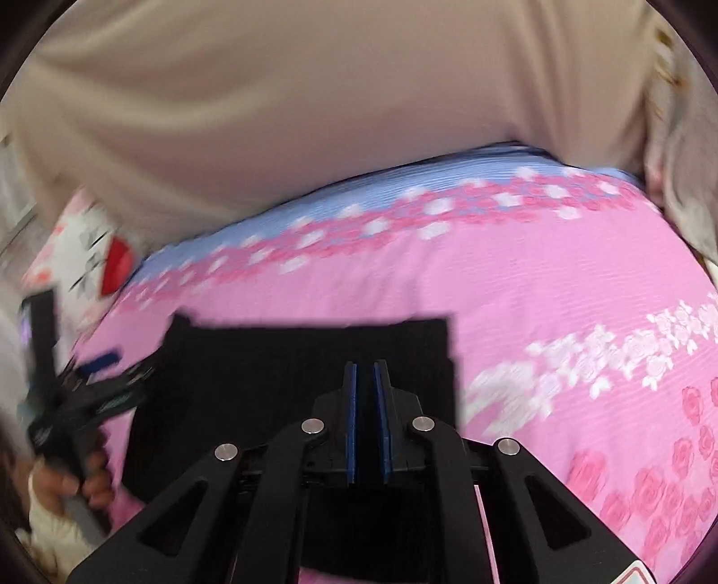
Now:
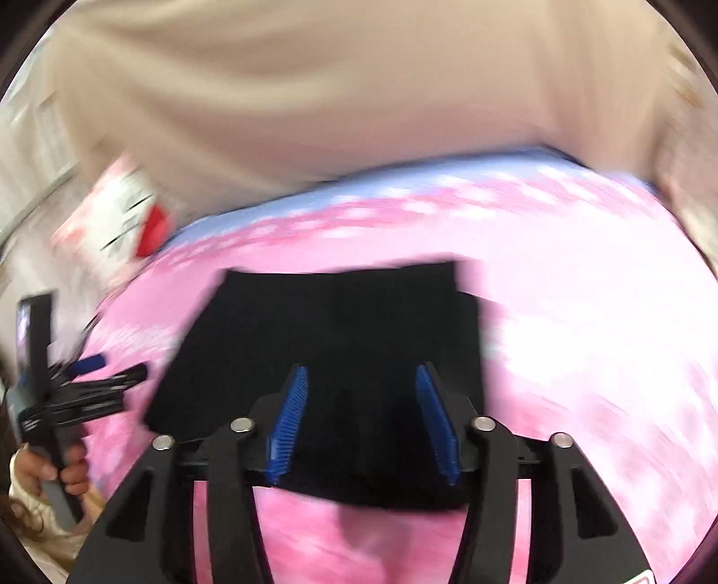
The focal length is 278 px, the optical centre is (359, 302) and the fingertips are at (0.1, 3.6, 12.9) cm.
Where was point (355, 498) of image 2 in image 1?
[328, 568]
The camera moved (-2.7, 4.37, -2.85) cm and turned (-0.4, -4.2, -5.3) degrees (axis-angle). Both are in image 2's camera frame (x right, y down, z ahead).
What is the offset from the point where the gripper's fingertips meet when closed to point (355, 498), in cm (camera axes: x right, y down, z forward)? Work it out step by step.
In image 1: (328, 568)
Lens distortion: too large to triangulate
Depth by eye: about 15.0 cm
Right of the camera: about -0.3 cm
Down from the camera: about 12.9 cm
Offset = (right, down, depth) - fingertips = (-0.3, 12.9, 15.0) - (0.1, 3.6, 12.9) = (-0.4, 9.3, 2.1) cm
Between the fingers? no
